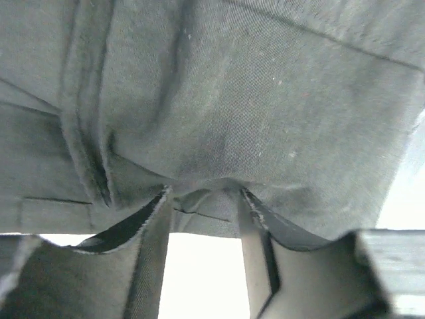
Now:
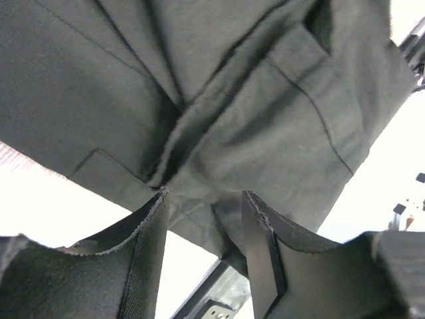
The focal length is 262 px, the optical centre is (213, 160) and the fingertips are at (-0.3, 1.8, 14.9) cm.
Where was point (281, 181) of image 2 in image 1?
[263, 144]
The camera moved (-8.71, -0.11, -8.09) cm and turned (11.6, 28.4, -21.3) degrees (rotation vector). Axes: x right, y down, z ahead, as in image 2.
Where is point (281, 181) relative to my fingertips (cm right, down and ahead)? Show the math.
In image 1: (263, 144)
Lens distortion: small
Corrected for the turn = (263, 144) rotated by (-11.6, -28.4, 21.3) degrees = (125, 192)
Shift in x = 125 − 281 = -156 px
Pixels from centre = 125 − 213 = -88 px
Depth = (focal length × move right − pixels from centre × move ahead) / shift = (262 × (-8.71) − (-88) × (-8.09)) / (-156) = (-2282.02 − 711.92) / (-156) = -2993.94 / (-156) = 19.2 cm
Right of the camera = (x − centre x) × depth / focal length = (281 − 213) × 19.2 / 262 = 5.0 cm
Down from the camera = (y − centre y) × depth / focal length = (181 − 160) × 19.2 / 262 = 1.5 cm
Offset = (right, down, depth) − fingertips = (5.0, 1.5, 19.2) − (-0.3, 1.8, 14.9) = (5.3, -0.3, 4.3) cm
Would closing now pinch that exact spot? no
